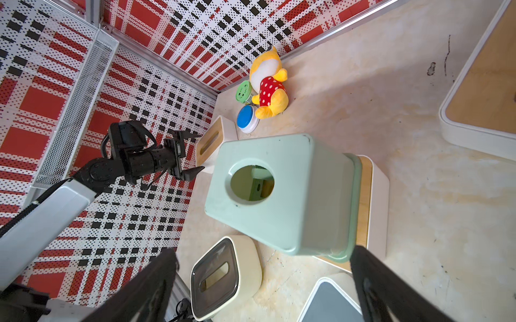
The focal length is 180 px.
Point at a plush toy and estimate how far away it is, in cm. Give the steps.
Location: (267, 74)
Opposite edges: (265, 51), (273, 116)
Size in the image = sqrt((273 - 265)^2 + (116 - 51)^2) = 65 px
Actual size: about 16.4 cm
Distance = focal length * actual size / size in the image = 180 * 16.4 / 65 = 45.4 cm
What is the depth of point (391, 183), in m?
0.278
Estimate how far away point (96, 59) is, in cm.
58.3
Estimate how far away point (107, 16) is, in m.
0.572
